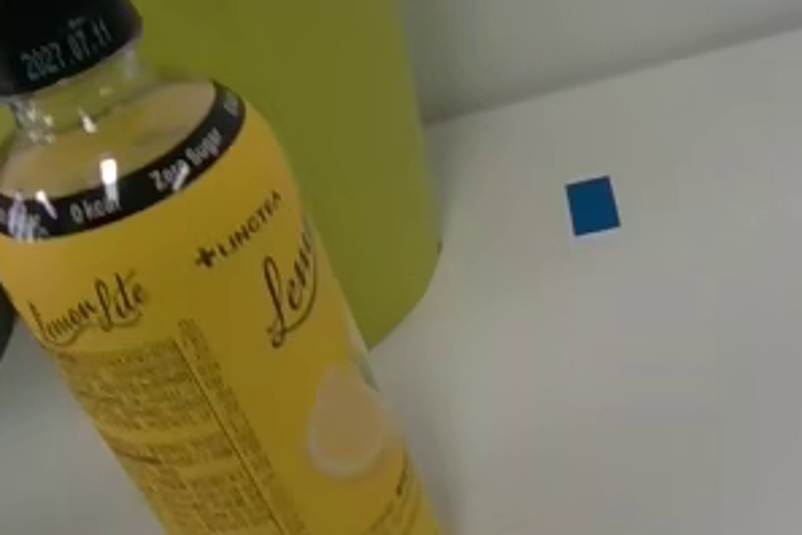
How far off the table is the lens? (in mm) ~254 millimetres.
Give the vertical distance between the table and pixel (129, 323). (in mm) ~144 millimetres.
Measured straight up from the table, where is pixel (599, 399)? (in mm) ~0 millimetres.
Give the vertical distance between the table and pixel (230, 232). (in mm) ~152 millimetres.
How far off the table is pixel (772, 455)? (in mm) ~0 millimetres.
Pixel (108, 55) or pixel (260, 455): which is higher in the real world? Pixel (108, 55).
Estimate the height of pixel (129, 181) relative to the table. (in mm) ~167 millimetres.
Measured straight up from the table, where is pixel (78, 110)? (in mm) ~179 millimetres.
